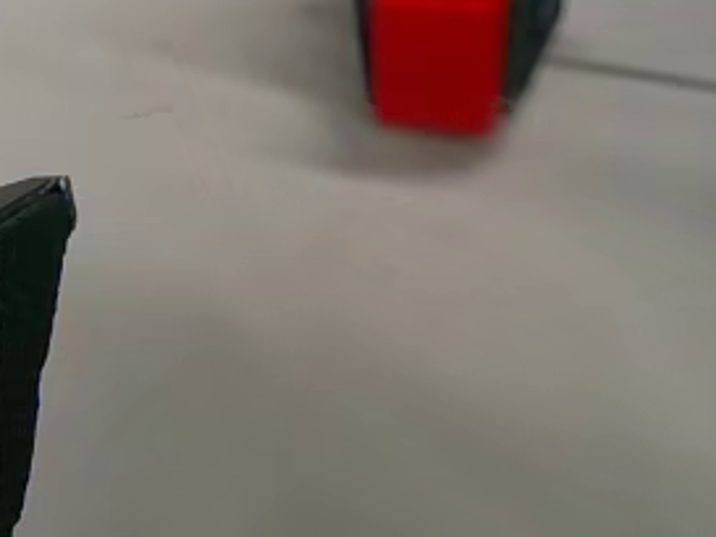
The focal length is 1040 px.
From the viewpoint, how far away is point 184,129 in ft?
0.967

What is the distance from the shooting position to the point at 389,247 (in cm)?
25.1

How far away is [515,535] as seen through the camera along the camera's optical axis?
18.8 centimetres

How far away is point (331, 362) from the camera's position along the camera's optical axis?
8.83 inches

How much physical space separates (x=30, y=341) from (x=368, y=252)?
0.539ft

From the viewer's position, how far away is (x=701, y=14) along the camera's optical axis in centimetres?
32.5

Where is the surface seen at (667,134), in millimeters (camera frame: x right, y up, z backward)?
(83, 36, -277)

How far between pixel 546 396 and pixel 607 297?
33 millimetres

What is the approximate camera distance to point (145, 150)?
0.288 meters

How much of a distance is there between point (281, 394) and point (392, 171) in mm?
79

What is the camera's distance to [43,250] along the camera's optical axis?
94mm

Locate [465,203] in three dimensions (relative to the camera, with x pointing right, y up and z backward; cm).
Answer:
(2.7, 1.7, -26.2)

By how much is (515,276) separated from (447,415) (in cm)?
4.5

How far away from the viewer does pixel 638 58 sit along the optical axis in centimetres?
30.7

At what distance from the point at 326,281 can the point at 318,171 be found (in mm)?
43

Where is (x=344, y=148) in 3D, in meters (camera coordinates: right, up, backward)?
(-0.004, 0.033, -0.282)

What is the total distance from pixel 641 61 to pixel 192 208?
0.141 metres

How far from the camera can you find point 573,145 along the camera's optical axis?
27.7cm
